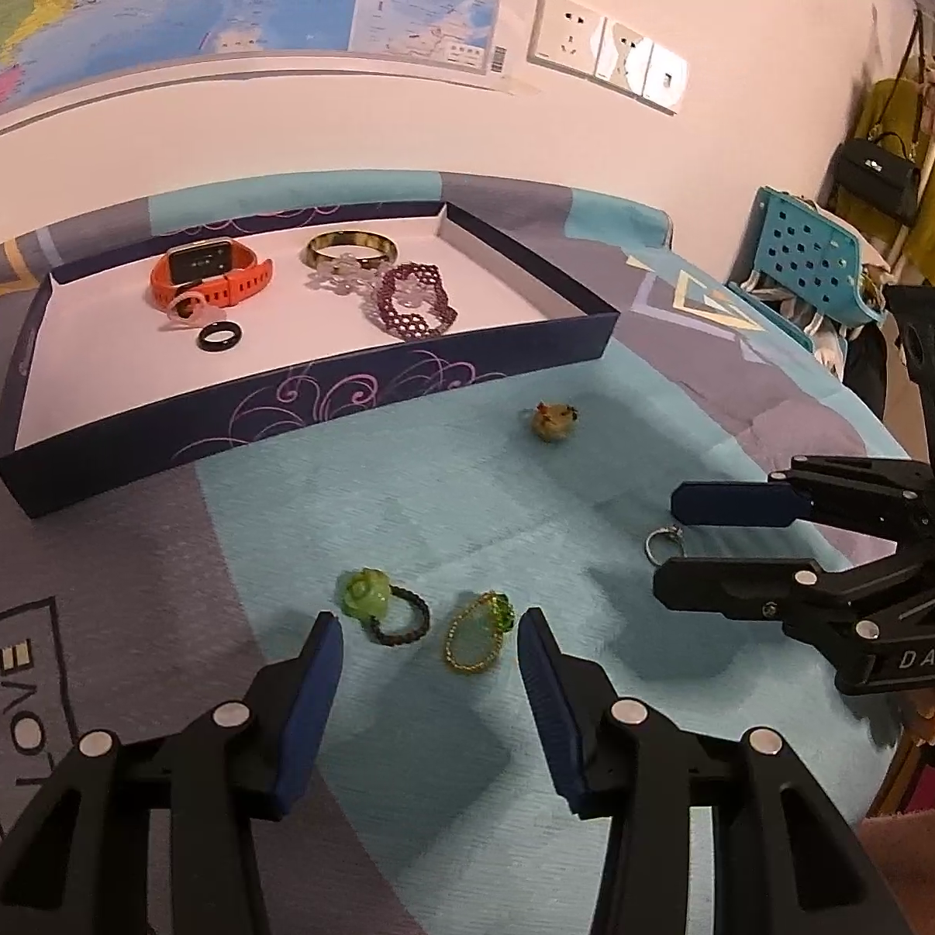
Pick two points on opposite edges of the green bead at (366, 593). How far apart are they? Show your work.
True size ≈ 1.5 cm
Endpoints: (360, 620), (373, 568)
Apparent size = sqrt((373 - 360)^2 + (620 - 568)^2) = 54 px
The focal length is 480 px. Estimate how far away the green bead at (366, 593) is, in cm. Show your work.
Distance = focal length * true size / apparent size = 480 * 1.5 / 54 = 13.3 cm
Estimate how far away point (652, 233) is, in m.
0.517
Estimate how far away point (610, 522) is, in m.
0.175
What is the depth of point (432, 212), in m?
0.323
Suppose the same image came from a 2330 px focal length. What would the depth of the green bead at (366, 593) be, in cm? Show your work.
Distance = focal length * true size / apparent size = 2330 * 1.5 / 54 = 64.7 cm
